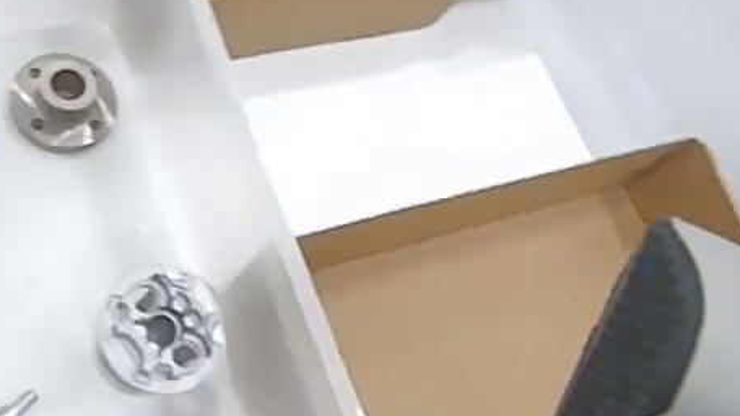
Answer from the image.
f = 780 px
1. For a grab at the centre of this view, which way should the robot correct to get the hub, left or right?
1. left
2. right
1
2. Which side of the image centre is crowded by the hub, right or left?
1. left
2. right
1
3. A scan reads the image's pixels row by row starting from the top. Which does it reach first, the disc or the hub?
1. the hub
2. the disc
1
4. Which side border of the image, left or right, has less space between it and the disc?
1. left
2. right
1
